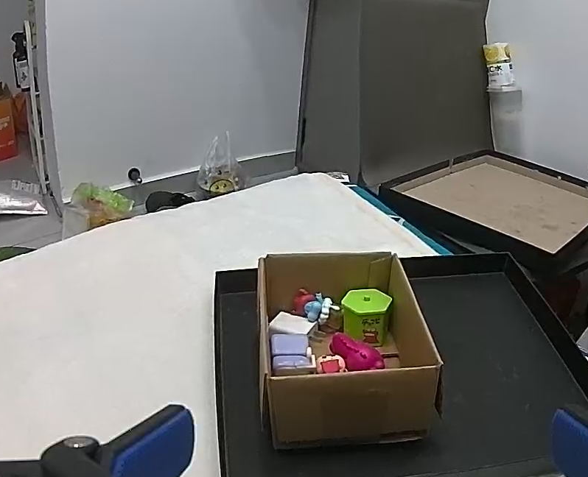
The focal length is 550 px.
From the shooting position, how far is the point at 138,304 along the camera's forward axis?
682 millimetres

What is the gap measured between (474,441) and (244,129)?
1.599 metres

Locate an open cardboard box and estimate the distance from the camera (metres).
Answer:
[351, 400], 0.450 metres

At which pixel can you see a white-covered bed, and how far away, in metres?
(49, 304), 0.672 metres

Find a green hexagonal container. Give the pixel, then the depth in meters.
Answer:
(368,315), 0.581 meters

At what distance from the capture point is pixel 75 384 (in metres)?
0.555

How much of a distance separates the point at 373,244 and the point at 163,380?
0.385m

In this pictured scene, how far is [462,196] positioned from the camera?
1026mm

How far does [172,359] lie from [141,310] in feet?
0.335

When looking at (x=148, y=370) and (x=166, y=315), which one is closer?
(x=148, y=370)

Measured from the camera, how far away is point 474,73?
1192 mm

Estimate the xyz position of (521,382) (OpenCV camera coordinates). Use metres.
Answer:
(0.256, 0.163, 0.568)

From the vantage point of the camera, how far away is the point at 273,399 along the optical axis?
0.447 m

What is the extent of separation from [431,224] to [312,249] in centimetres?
24.0

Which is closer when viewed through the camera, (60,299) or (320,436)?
(320,436)

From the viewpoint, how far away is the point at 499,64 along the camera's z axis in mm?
1167

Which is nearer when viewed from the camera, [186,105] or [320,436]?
[320,436]

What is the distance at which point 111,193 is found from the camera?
1.652 m

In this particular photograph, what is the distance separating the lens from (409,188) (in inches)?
40.81

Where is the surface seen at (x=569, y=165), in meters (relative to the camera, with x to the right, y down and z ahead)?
(0.615, -0.176, 1.121)

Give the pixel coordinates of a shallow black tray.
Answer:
[499,377]
